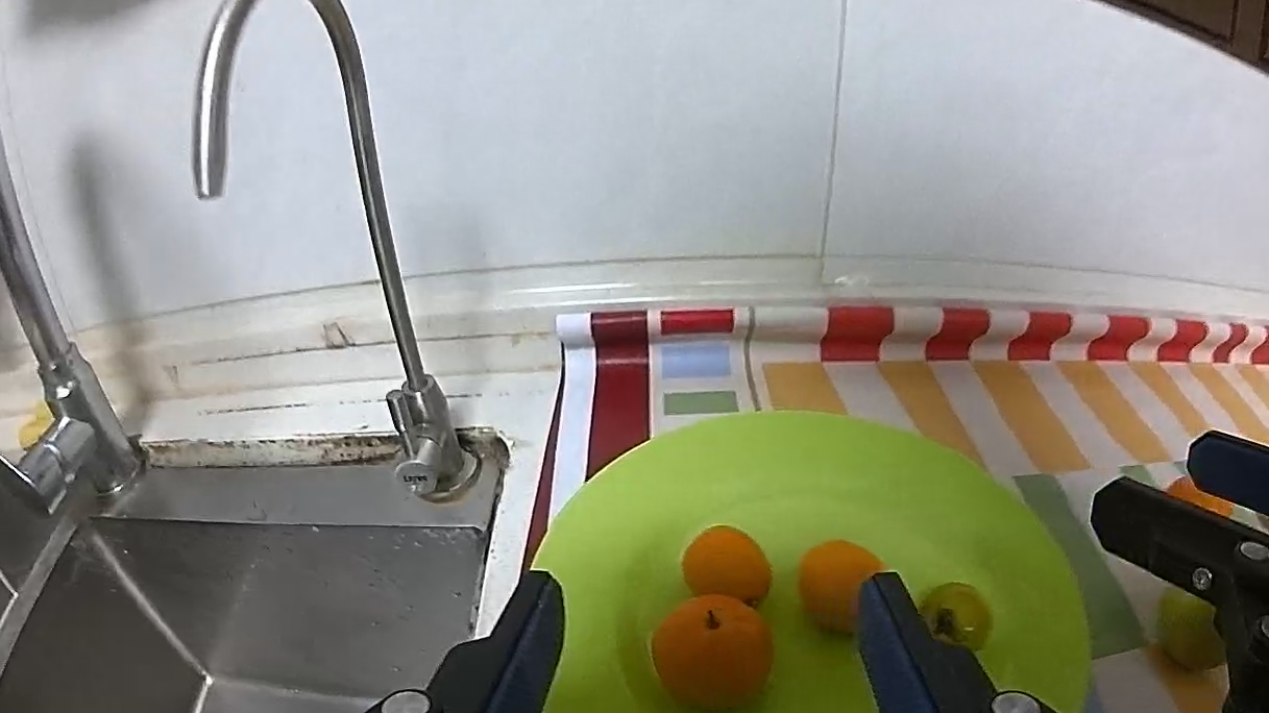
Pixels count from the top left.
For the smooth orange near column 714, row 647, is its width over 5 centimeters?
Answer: no
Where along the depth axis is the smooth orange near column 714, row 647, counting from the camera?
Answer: 194 millimeters
